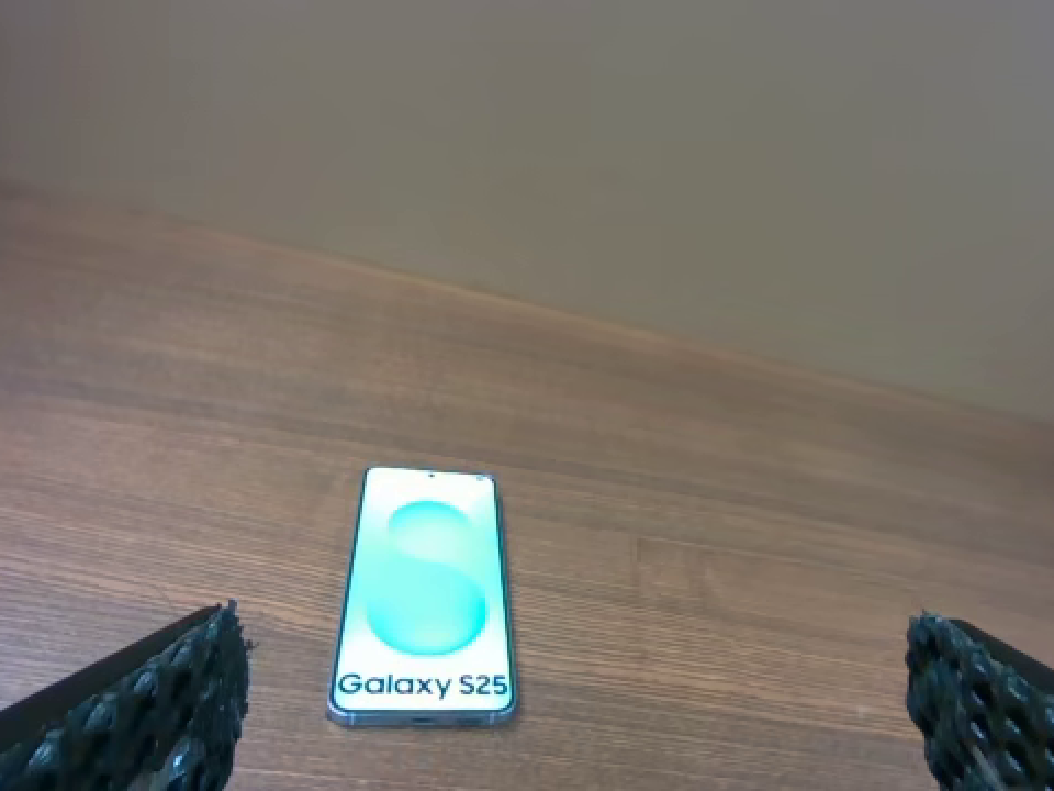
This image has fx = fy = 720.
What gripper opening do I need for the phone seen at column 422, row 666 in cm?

Maybe 6.8 cm.

